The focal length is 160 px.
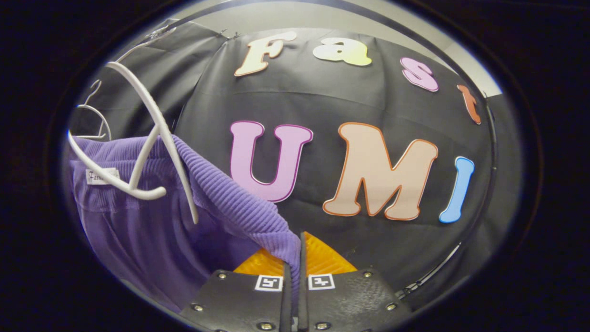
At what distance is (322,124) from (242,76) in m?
0.442

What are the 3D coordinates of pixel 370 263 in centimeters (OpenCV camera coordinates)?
(26.3, 38.2, 37.5)

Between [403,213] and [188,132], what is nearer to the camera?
[403,213]

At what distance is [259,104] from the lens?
1.559 ft

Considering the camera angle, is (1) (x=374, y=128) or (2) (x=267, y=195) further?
(2) (x=267, y=195)

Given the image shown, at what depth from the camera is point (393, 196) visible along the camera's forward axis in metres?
0.361

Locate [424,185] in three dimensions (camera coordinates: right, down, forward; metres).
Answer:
(0.392, 0.061, 0.332)

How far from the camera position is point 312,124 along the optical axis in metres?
0.421

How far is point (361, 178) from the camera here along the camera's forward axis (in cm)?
37.4

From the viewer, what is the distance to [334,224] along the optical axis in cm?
40.5

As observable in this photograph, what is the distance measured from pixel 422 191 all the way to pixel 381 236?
20.7cm

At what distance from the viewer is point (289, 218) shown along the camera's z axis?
436mm

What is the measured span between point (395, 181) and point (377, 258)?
313 mm

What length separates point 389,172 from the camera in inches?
14.09

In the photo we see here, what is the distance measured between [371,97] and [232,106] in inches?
19.42

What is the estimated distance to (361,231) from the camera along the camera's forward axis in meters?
0.389
